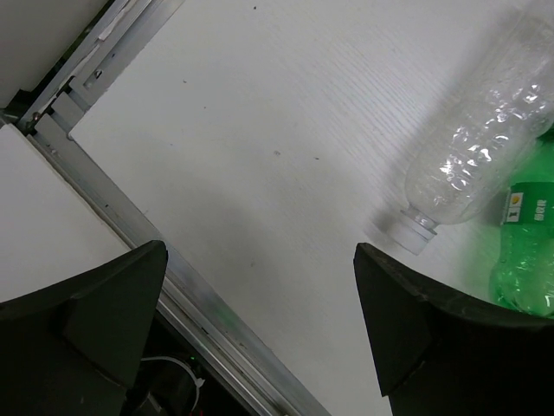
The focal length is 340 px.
Q: Sideways move to line up with the green bottle, please. Answer in cm. Answer in a sentence.
A: Taken left-right from the claw, the green bottle is located 18.8 cm right.
Q: How far should I advance the hand so its fingertips are level with the green bottle? Answer in cm. Answer in a sentence.
A: The green bottle lies ahead of the gripper tips, along the gripper axis, by 3.7 cm.
